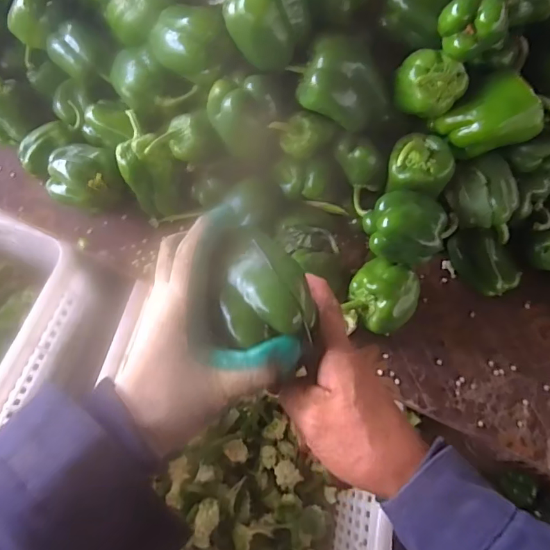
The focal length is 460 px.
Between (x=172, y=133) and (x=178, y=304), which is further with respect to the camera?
(x=172, y=133)

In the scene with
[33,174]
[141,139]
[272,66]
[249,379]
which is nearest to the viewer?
[249,379]

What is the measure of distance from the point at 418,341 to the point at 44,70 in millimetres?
567

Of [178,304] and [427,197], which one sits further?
[427,197]

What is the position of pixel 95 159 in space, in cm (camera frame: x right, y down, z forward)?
(-19.9, -12.9, 48.3)

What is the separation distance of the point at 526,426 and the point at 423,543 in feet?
0.880

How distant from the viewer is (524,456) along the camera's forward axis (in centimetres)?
48.4

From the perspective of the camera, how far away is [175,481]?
0.705 meters

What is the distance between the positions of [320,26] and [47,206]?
37.6cm

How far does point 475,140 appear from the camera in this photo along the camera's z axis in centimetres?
45.5

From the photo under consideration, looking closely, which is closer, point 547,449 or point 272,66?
point 272,66

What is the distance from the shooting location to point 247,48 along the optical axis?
412 mm

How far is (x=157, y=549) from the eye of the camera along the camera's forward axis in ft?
1.055

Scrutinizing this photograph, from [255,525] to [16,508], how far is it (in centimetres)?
51.4

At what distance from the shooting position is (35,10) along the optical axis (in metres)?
0.497

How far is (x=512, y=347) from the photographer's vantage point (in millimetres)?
532

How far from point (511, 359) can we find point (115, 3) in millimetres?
595

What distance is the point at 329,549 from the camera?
28.71 inches

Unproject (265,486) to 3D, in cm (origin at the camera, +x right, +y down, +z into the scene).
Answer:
(-1.7, 31.5, 74.7)

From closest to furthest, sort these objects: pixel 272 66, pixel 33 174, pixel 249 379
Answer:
pixel 249 379 → pixel 272 66 → pixel 33 174

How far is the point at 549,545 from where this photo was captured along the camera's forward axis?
27.5 cm

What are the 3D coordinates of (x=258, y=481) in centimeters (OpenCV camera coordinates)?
(-2.9, 30.9, 74.8)

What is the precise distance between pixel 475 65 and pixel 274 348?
0.364 m
